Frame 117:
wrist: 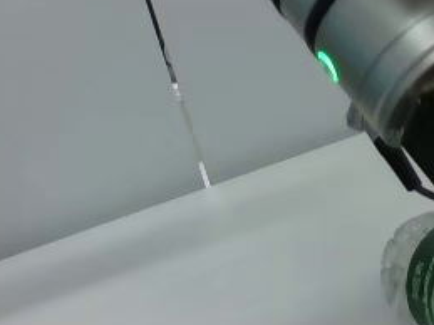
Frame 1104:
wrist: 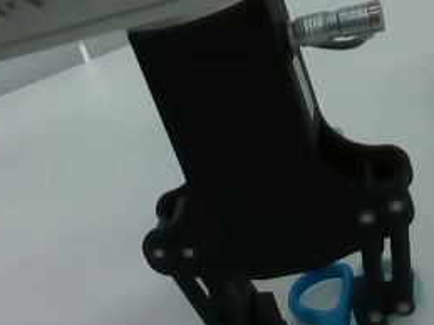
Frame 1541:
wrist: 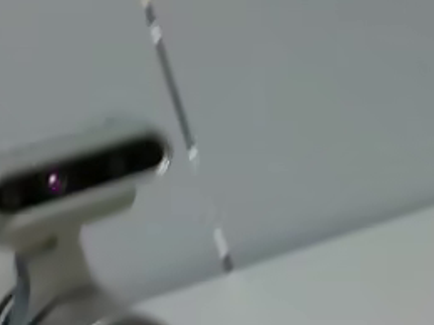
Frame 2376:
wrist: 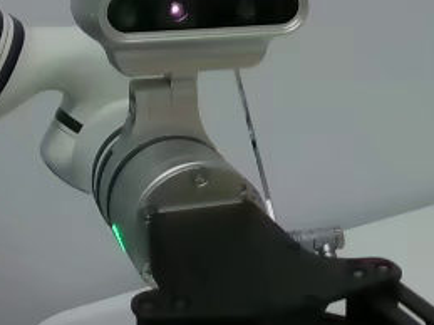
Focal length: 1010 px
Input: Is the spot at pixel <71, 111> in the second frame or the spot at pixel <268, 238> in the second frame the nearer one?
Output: spot at pixel <268, 238> in the second frame
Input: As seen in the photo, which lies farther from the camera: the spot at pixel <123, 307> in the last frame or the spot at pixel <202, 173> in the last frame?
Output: spot at pixel <123, 307> in the last frame
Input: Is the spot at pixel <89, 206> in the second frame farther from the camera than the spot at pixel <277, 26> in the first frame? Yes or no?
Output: No
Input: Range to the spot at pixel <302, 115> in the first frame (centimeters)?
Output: 85.8
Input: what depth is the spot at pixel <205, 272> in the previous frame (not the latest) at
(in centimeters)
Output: 89.6
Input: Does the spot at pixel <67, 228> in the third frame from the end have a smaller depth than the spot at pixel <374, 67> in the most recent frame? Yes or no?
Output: Yes
